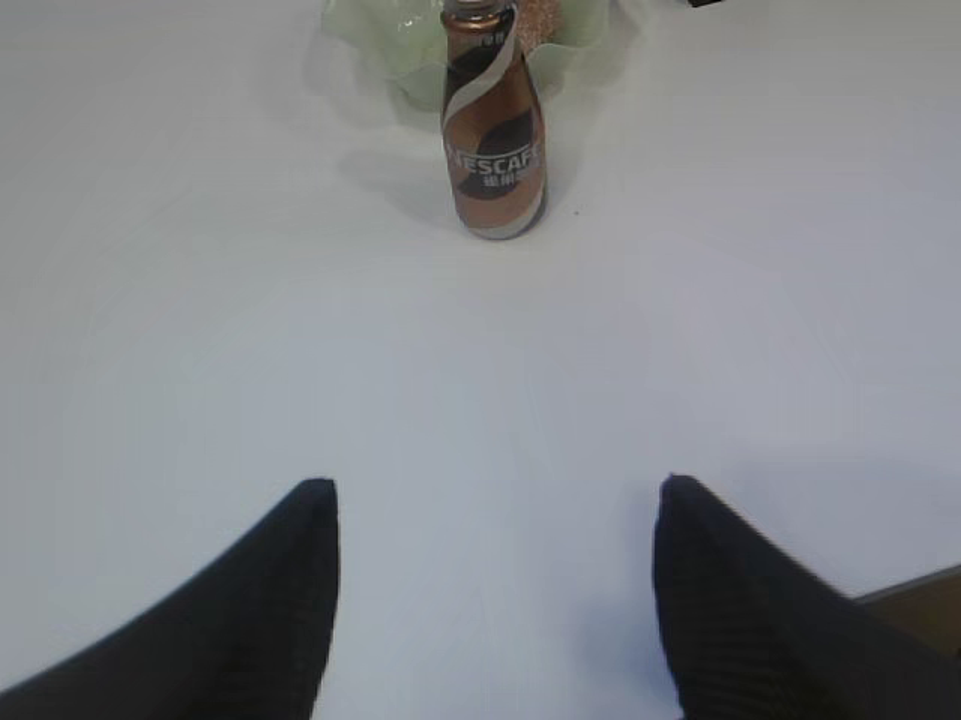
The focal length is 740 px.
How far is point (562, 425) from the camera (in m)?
0.375
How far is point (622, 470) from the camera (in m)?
0.357
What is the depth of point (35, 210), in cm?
51.7
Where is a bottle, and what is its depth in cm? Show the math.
Location: (491, 120)
Edge pixels: (442, 121), (542, 117)
Size in the image = √((542 − 442)² + (121 − 117)²) = 100 px
Physical size ≈ 5.4 cm
Depth = focal length × physical size / size in the image = 740 × 5.4 / 100 = 40.0 cm
